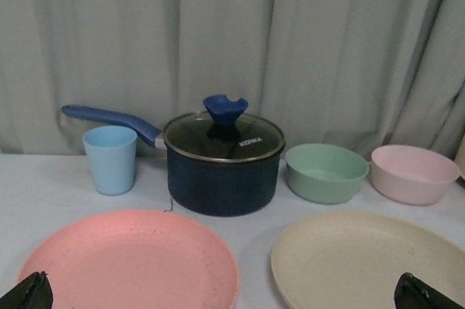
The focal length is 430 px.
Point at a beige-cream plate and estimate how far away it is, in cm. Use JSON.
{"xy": [339, 261], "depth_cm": 48.5}
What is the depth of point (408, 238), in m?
0.509
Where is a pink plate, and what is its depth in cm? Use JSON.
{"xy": [144, 279], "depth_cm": 47.0}
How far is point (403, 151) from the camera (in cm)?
67.7
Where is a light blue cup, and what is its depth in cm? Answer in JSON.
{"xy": [119, 155], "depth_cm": 59.1}
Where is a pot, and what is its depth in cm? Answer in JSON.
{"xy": [233, 136], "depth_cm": 57.4}
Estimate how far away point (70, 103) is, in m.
0.668
